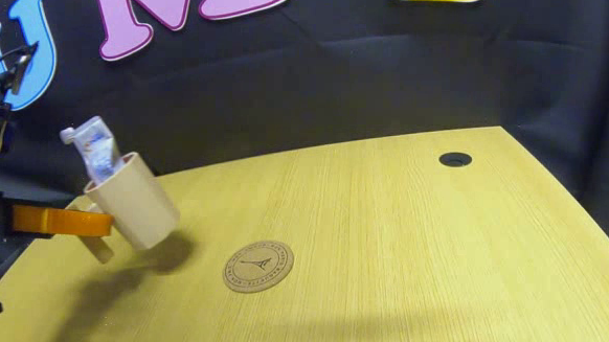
[request] i need the depth for the yellow wooden desktop located at 397,280
[reply] 317 millimetres
[request] the depth at the coaster located at 256,267?
[reply] 392 millimetres
[request] What's the range from the camera to pixel 535,80?
[reply] 493 millimetres
[request] From the camera's point of view, which is nearer: pixel 565,33 or the cup located at 133,201?
[reply] The cup located at 133,201
[request] Report the depth value at pixel 221,72.
[reply] 579 millimetres
